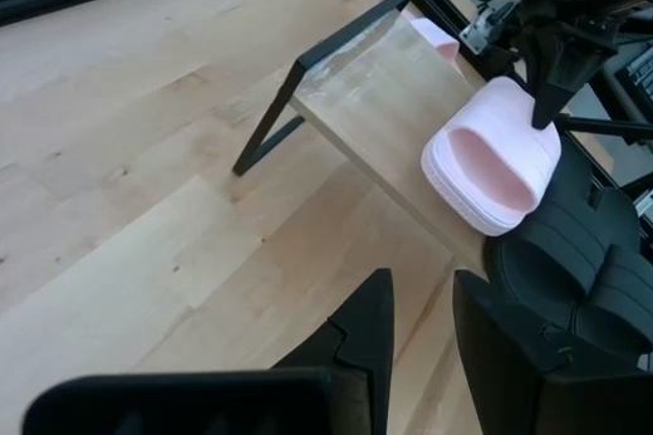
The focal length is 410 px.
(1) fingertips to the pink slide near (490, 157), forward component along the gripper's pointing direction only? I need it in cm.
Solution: The along-axis distance from the fingertips to the pink slide near (490, 157) works out to 20.6 cm.
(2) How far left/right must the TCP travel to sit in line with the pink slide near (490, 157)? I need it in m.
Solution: Laterally, the pink slide near (490, 157) lies away from the gripper tips by 0.068 m to the right.
